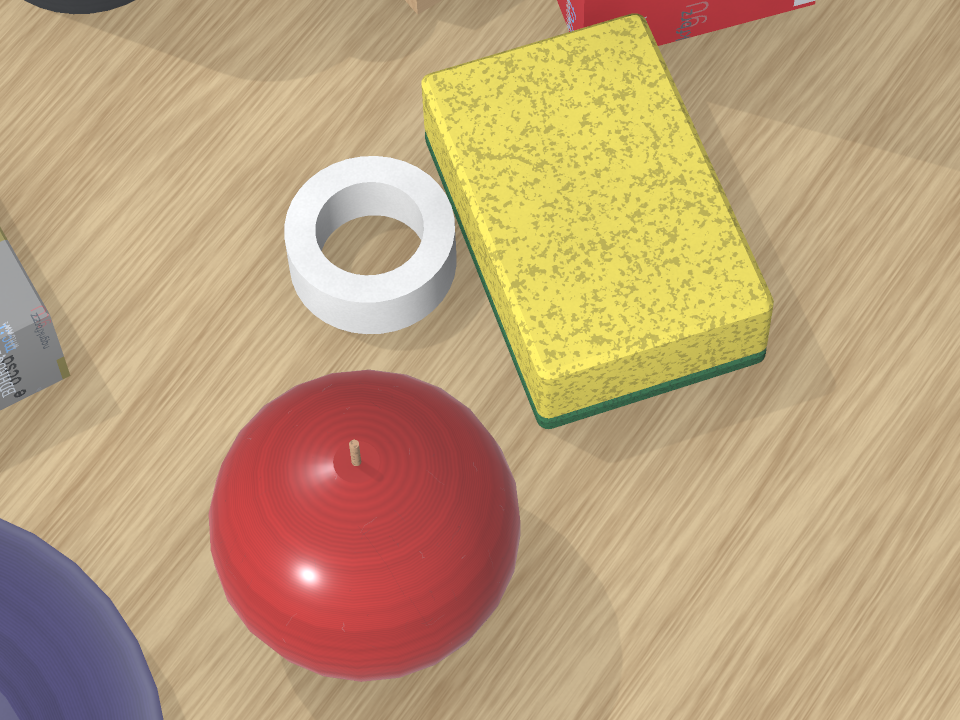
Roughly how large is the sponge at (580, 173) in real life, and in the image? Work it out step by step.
Real size: about 11.2 cm
Endpoints: (529, 44), (667, 391)
Size in pixels = sqrt((667 - 529)^2 + (391 - 44)^2) = 373 px
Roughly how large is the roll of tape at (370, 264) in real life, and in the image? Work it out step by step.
Real size: about 5.4 cm
Endpoints: (366, 156), (374, 333)
Size in pixels = sqrt((374 - 366)^2 + (333 - 156)^2) = 177 px
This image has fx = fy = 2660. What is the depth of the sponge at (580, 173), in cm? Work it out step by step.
Depth = focal length * real size / size in pixels = 2660 * 11.2 / 373 = 79.9 cm
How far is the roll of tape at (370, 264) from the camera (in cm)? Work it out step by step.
Depth = focal length * real size / size in pixels = 2660 * 5.4 / 177 = 81.2 cm
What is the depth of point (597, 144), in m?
0.776
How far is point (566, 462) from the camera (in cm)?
76.5
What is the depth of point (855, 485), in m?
0.759
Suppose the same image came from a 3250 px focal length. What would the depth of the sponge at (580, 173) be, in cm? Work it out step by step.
Depth = focal length * real size / size in pixels = 3250 * 11.2 / 373 = 97.6 cm
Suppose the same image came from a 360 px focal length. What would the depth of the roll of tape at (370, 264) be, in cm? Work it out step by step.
Depth = focal length * real size / size in pixels = 360 * 5.4 / 177 = 11.0 cm
